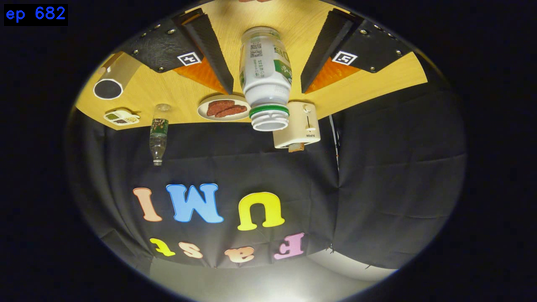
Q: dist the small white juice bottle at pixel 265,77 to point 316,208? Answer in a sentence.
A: As the crow flies, the small white juice bottle at pixel 265,77 to point 316,208 is 94 centimeters.
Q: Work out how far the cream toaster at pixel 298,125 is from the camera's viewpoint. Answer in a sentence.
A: The cream toaster at pixel 298,125 sits 41 centimeters from the camera.
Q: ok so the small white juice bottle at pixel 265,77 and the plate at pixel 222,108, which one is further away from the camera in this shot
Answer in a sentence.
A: Of the small white juice bottle at pixel 265,77 and the plate at pixel 222,108, the one sitting further away is the plate.
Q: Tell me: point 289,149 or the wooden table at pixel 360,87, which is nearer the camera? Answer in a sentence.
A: Of the two, point 289,149 and the wooden table at pixel 360,87, the one nearest the camera is the wooden table at pixel 360,87.
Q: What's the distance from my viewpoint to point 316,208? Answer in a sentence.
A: By my estimate, point 316,208 is 79 centimeters from the camera.
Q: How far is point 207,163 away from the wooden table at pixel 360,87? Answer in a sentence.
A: Point 207,163 and the wooden table at pixel 360,87 sit about 77 centimeters from each other.
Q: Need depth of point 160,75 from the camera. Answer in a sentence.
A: From the viewpoint of this photo, point 160,75 is 20 centimeters away.
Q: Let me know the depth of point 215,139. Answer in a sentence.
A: The depth of point 215,139 is 71 centimeters.
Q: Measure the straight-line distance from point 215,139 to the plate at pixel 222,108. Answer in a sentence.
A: Point 215,139 and the plate at pixel 222,108 sit about 36 centimeters from each other.
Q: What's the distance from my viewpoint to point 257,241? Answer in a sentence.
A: The camera's distance to point 257,241 comes out to 72 centimeters.
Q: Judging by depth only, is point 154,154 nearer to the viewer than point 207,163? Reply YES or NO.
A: YES
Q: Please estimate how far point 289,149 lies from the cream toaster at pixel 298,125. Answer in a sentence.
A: The segment joining point 289,149 and the cream toaster at pixel 298,125 has a length of 17 centimeters.
